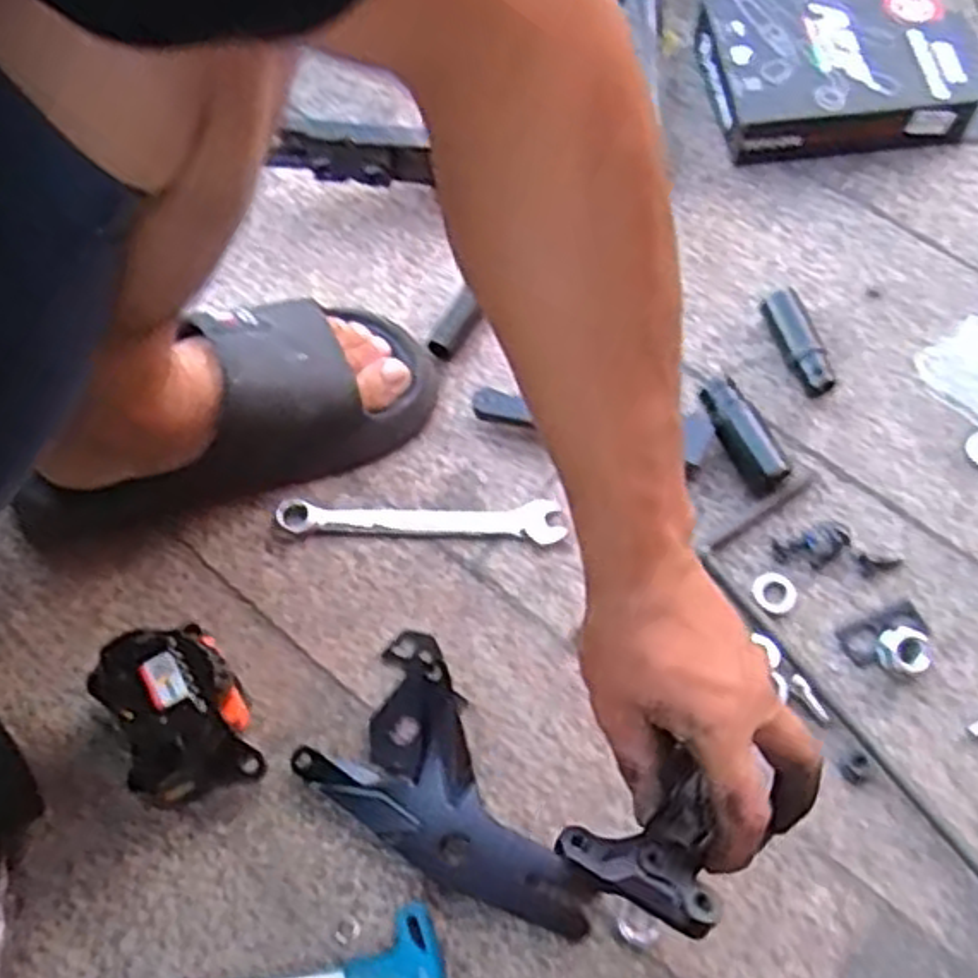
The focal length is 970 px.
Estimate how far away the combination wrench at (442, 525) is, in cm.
59.6
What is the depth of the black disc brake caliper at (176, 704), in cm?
50.8
